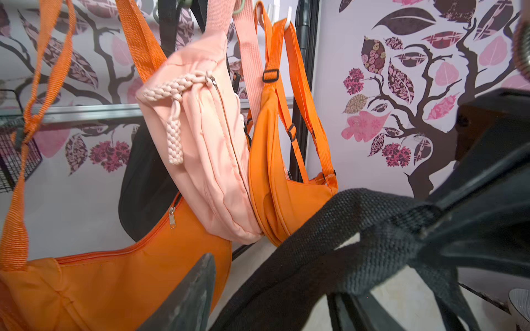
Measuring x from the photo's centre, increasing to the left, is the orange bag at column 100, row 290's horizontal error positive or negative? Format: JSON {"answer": "positive"}
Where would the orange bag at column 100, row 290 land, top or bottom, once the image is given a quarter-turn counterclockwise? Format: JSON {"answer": "bottom"}
